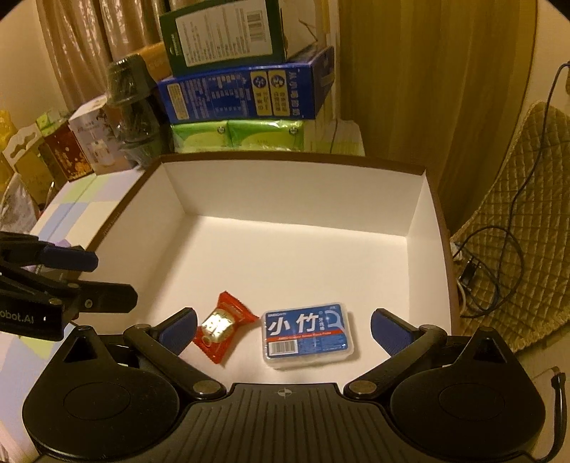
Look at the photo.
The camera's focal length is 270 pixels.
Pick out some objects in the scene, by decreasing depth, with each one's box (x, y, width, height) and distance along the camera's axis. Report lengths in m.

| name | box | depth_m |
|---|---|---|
| brown box | [44, 121, 49, 60] | 0.476 |
| white cardboard box | [68, 95, 67, 80] | 0.441 |
| green tissue pack | [172, 95, 165, 58] | 0.440 |
| white open box | [78, 152, 380, 236] | 0.366 |
| brown box | [131, 42, 41, 40] | 0.363 |
| blue cardboard box | [158, 47, 177, 77] | 0.334 |
| green cardboard box | [160, 0, 162, 76] | 0.292 |
| red wrapped candy | [193, 292, 66, 72] | 0.254 |
| blue plastic floss box | [261, 303, 93, 66] | 0.238 |

